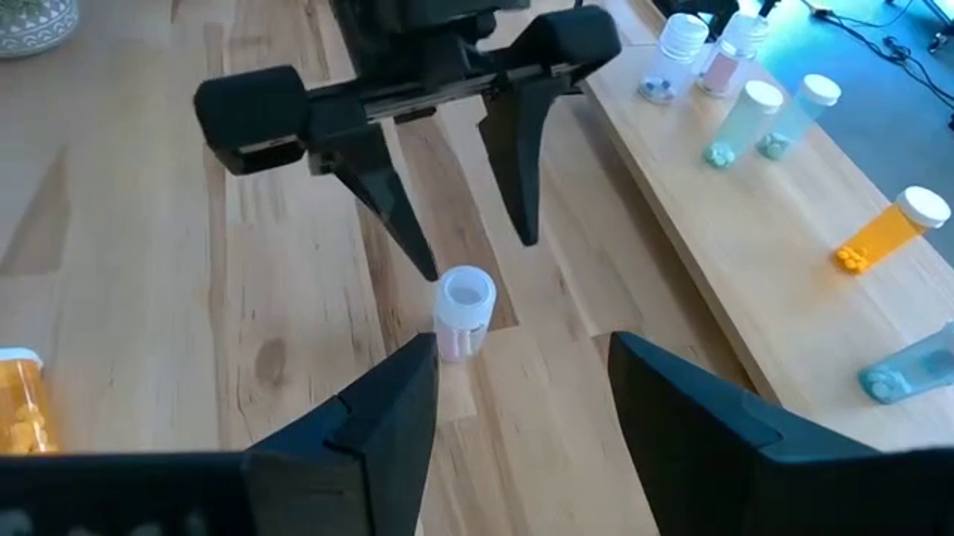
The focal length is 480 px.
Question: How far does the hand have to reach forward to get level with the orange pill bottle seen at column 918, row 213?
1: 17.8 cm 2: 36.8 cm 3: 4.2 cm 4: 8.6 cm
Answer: 1

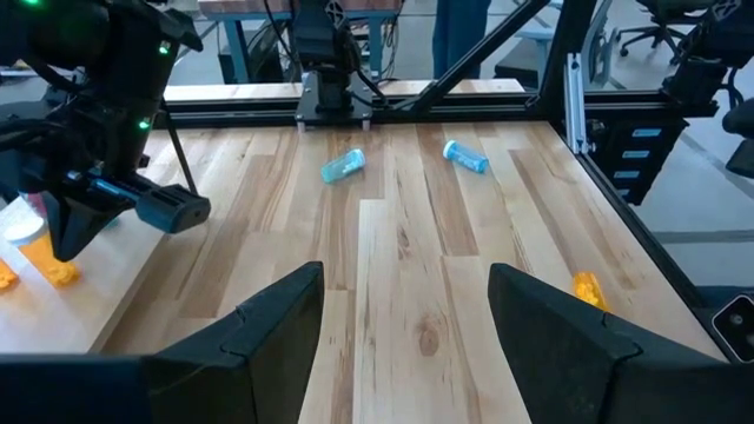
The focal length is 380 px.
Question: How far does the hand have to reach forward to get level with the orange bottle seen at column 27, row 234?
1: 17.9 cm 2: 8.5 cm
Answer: 1

